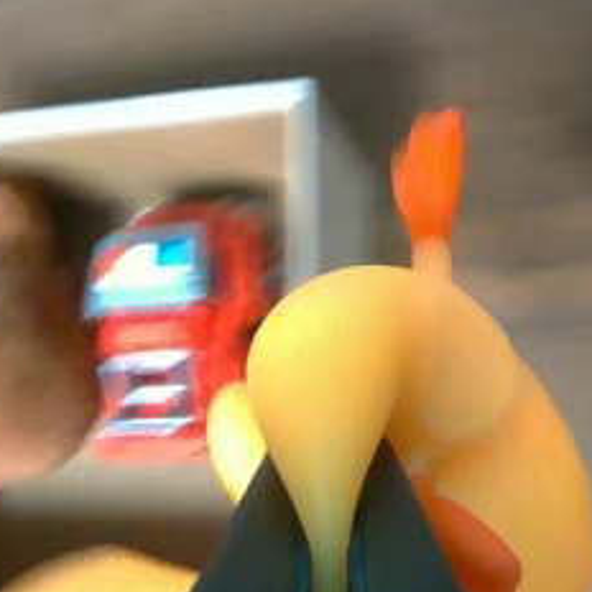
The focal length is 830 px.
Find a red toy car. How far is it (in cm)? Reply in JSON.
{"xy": [179, 289], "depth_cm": 27.1}
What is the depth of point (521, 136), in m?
0.33
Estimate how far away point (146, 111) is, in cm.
26.8
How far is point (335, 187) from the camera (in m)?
0.27
